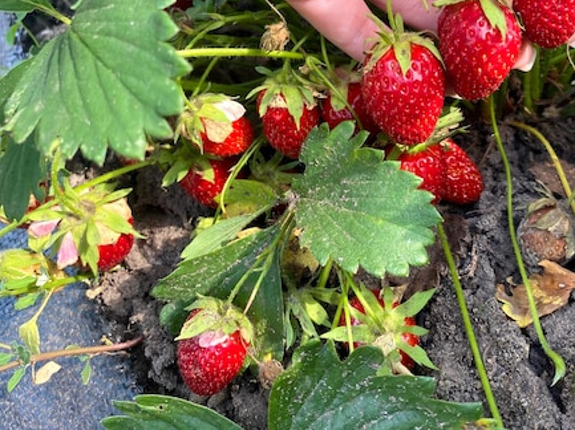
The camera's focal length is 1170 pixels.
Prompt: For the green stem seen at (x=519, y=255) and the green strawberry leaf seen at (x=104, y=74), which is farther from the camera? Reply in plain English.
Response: The green stem, I'd say.

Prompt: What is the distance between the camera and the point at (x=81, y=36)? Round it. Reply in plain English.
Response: 34 cm.

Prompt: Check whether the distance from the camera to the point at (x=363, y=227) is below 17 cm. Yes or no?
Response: No.

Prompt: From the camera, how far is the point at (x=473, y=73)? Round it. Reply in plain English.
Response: I'd estimate 37 cm.

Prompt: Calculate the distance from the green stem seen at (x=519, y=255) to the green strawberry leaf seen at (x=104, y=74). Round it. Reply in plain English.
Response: ~16 cm

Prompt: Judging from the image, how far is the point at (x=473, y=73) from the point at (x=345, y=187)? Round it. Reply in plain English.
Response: They're about 6 cm apart.

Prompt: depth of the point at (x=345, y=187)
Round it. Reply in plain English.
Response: Maybe 38 cm.

